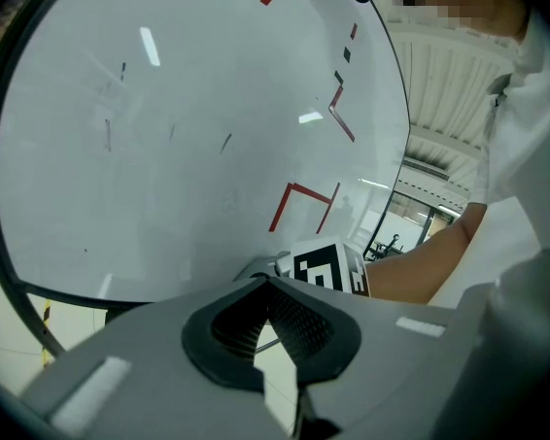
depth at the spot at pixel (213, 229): 16.8 cm
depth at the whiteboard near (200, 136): 11.6 cm
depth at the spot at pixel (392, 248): 346.4 cm
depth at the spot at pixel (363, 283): 13.1 cm
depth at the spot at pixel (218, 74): 9.5 cm
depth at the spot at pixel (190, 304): 6.4 cm
